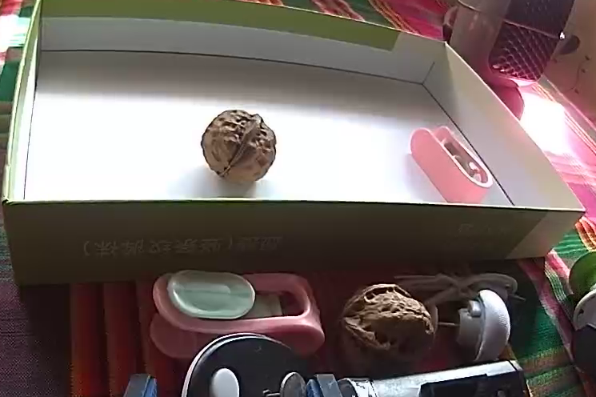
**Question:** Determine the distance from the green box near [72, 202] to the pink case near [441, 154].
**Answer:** 6.9 inches

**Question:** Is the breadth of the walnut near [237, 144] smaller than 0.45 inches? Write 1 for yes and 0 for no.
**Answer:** 0

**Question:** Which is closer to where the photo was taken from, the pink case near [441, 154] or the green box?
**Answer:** The green box

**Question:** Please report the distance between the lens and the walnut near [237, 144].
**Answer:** 6.7 inches

